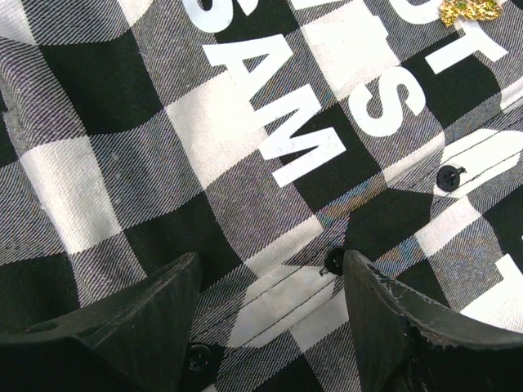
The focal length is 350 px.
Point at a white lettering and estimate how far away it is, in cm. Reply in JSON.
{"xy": [301, 102], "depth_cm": 16.1}
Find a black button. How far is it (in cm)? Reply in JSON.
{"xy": [449, 173], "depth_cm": 16.7}
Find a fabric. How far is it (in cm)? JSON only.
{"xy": [238, 132], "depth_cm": 14.8}
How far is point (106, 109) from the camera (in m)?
0.146
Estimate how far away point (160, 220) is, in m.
0.151
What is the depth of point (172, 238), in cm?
15.2
